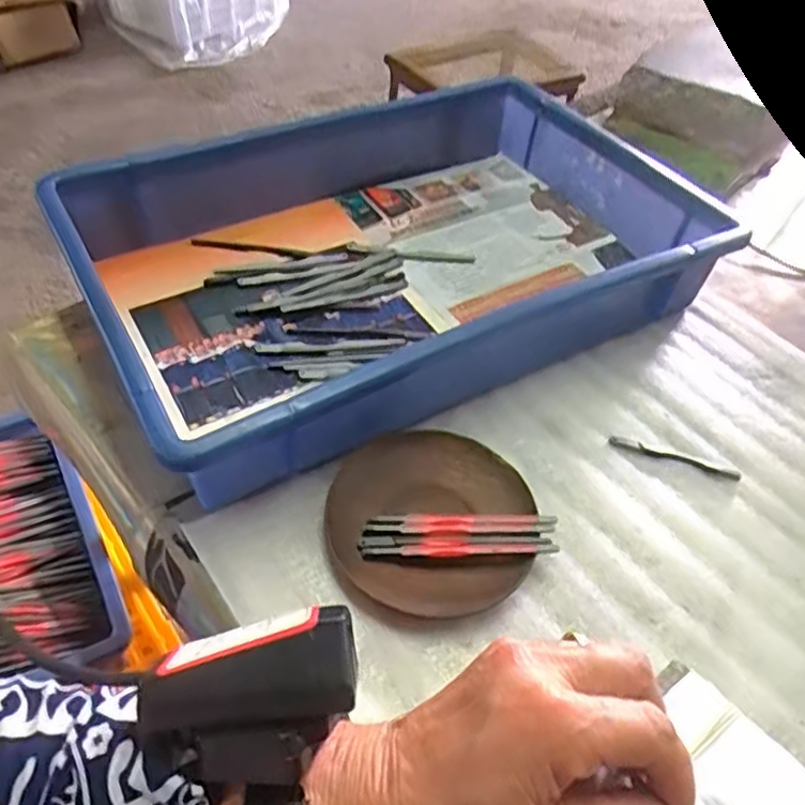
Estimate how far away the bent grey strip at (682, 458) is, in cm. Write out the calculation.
Opposite edges: (608, 438), (741, 476)
Physical size ≈ 8.7 cm
Size in pixels = sqrt((741 - 608)^2 + (476 - 438)^2) = 138 px
Focal length ≈ 690 px
Depth = focal length * physical size / size in pixels = 690 * 8.7 / 138 = 43.5 cm
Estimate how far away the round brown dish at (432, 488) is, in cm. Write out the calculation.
Opposite edges: (323, 512), (536, 512)
Physical size ≈ 11.8 cm
Size in pixels = 536 - 323 = 213 px
Depth = focal length * physical size / size in pixels = 690 * 11.8 / 213 = 38.2 cm
